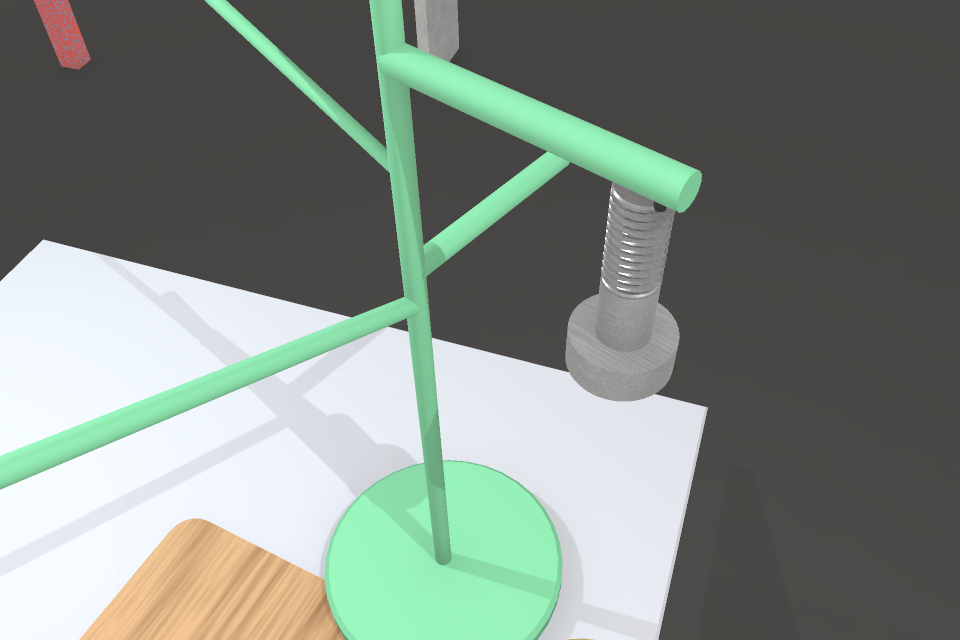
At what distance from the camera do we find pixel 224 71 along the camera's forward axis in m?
2.347

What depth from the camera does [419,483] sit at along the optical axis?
0.581m

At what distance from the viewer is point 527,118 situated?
10.02 inches

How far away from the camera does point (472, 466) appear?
1.933ft

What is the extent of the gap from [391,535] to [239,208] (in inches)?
60.19

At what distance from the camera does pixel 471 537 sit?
0.553 metres

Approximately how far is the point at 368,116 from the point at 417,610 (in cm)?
182.2

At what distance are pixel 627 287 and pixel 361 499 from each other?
0.352 m

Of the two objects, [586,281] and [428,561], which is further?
[586,281]

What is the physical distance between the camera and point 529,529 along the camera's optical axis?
0.556 meters

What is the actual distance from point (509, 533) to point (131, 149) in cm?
186.8

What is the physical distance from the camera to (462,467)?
589 mm

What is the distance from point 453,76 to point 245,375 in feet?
0.411

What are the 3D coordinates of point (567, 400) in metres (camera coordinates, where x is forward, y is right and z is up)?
(0.647, 0.065, -0.060)

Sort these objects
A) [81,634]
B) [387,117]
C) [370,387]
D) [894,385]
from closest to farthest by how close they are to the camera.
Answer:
[387,117] → [81,634] → [370,387] → [894,385]

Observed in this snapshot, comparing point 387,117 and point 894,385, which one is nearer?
point 387,117

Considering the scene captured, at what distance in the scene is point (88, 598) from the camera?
1.795 feet

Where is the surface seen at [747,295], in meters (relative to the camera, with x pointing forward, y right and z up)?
(1.736, 0.536, 0.049)

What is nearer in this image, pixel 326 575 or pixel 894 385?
pixel 326 575

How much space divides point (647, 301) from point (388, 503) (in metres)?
0.343

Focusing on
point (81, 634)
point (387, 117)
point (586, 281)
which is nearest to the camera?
point (387, 117)

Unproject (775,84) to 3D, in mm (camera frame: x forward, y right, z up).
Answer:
(2253, 769, 613)

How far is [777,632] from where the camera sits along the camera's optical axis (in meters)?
1.268
